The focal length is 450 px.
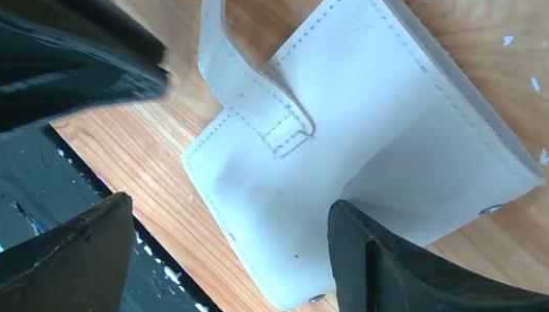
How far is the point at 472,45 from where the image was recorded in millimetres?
132

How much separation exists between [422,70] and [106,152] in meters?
0.168

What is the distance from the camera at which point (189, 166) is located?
0.182 meters

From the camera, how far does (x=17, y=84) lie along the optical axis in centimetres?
13.8

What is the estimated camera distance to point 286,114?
14.5 cm

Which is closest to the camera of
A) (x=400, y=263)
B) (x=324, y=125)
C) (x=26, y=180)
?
(x=400, y=263)

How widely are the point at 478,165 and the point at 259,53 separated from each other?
86 millimetres

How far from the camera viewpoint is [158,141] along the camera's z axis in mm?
207

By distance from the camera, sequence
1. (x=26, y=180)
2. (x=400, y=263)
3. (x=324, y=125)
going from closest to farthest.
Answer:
(x=400, y=263) < (x=324, y=125) < (x=26, y=180)

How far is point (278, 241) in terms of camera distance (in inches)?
6.53

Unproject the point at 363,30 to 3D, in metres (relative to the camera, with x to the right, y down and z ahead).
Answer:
(0.025, -0.035, 0.126)

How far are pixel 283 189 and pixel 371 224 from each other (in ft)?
0.152

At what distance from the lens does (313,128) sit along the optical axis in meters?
0.144

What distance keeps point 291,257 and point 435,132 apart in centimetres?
7.0

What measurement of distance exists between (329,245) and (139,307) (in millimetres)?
156

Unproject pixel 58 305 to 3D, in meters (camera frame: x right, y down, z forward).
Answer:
(-0.044, 0.030, 0.088)

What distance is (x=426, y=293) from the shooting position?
0.070 m

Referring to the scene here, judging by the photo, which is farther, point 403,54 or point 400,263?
point 403,54

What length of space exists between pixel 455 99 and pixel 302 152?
5.0cm

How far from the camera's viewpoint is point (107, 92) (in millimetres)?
162

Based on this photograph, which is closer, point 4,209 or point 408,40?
point 408,40

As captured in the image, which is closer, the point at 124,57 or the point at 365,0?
the point at 365,0

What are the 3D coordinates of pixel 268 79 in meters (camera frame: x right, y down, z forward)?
(-0.002, -0.025, 0.143)
